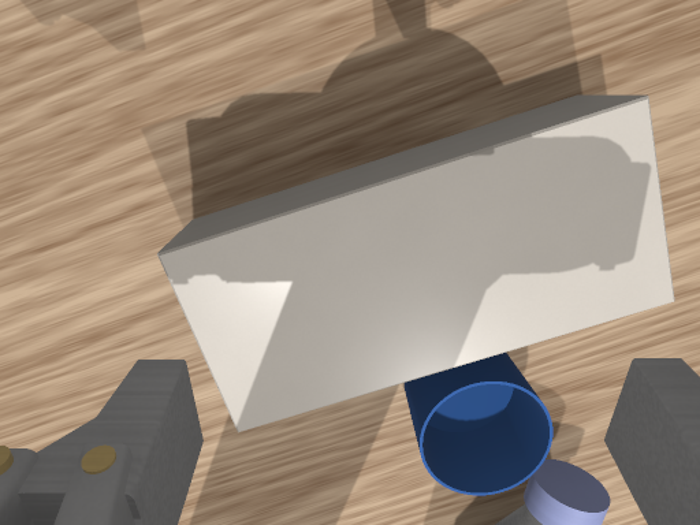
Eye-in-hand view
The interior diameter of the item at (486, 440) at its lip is 4.6 centimetres.
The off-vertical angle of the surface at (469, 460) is 1 deg.
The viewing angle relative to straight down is 18 deg.
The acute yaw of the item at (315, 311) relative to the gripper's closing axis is 17 deg.
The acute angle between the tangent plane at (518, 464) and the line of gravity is 0 deg.
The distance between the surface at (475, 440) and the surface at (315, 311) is 10.4 centimetres.
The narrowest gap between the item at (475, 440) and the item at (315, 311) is 1.0 centimetres.
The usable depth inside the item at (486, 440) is 3.6 centimetres.
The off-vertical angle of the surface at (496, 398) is 90 deg.
